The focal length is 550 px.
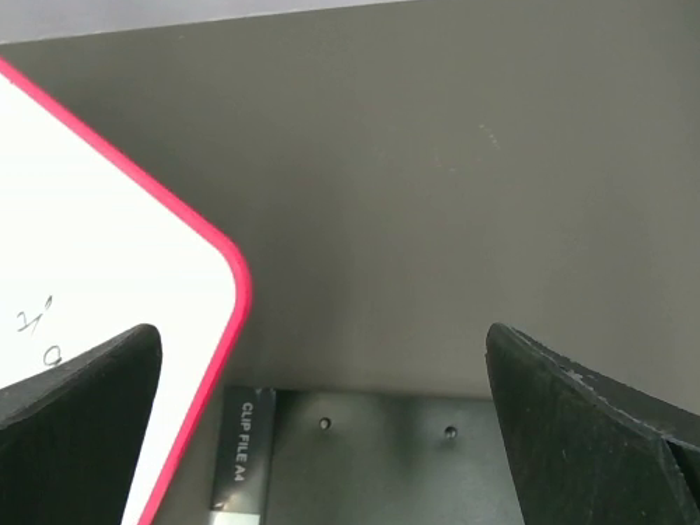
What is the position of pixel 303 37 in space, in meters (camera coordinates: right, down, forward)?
(-0.046, -0.219, 0.531)

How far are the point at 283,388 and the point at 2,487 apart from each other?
33.5cm

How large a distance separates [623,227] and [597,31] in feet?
0.627

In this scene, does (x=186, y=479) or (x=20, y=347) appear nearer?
(x=20, y=347)

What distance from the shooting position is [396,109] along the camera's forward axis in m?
0.485

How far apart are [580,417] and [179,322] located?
194mm

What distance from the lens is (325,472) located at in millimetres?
372

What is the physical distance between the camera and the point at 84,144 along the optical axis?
0.858ft

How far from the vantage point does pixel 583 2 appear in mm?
499

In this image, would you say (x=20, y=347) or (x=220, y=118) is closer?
(x=20, y=347)

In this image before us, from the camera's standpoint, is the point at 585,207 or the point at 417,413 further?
the point at 585,207

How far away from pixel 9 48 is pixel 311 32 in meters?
0.341

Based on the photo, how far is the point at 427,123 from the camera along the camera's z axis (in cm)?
47.5

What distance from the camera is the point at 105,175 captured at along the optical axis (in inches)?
10.12

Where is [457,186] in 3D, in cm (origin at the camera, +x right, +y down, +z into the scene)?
(8.7, -6.2, 44.9)

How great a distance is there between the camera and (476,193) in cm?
44.4

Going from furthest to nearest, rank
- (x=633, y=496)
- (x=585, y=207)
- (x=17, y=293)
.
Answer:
(x=585, y=207), (x=17, y=293), (x=633, y=496)

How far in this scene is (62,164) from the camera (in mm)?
273

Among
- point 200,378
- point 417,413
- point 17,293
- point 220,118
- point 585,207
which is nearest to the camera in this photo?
point 200,378

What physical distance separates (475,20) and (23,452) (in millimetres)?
524

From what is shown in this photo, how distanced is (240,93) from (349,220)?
0.577ft

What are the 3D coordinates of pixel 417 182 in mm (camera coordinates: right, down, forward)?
(56, -66, 455)

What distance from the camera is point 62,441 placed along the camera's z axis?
9.4cm
